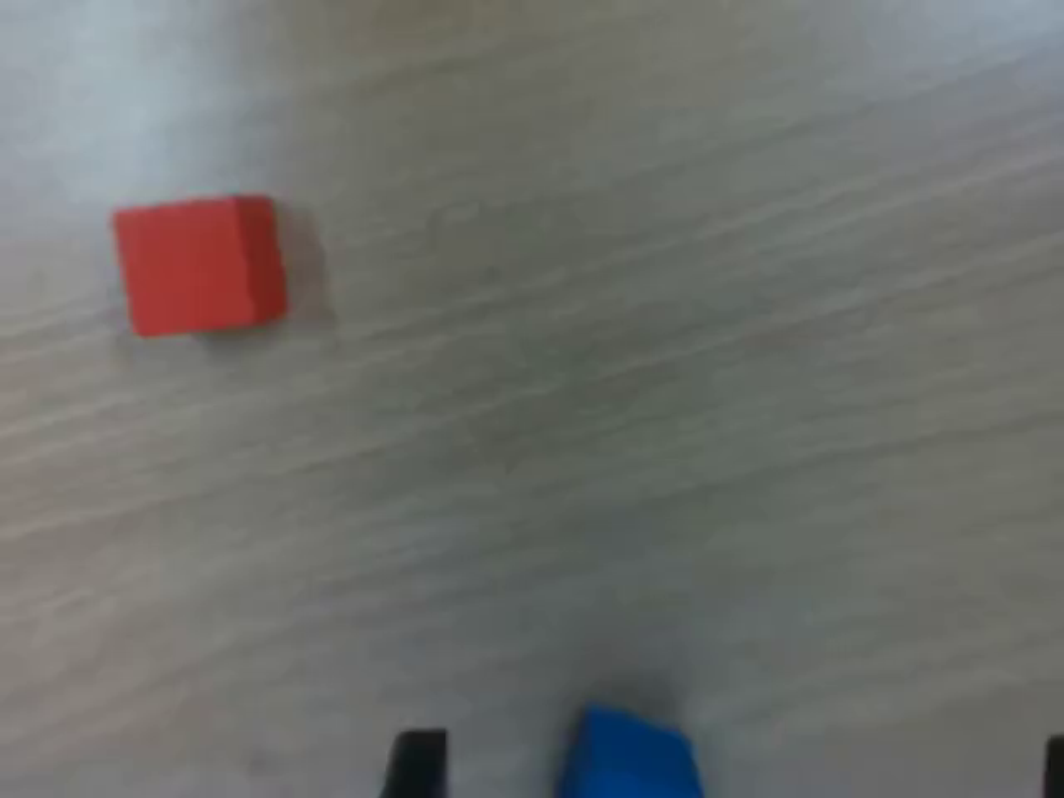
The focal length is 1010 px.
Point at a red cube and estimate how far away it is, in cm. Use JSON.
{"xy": [201, 258], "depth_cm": 20.1}
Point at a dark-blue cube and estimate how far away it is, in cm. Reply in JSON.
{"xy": [622, 757], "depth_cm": 22.0}
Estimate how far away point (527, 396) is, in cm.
23.0
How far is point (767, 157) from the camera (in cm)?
22.3
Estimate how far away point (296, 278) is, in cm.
22.7
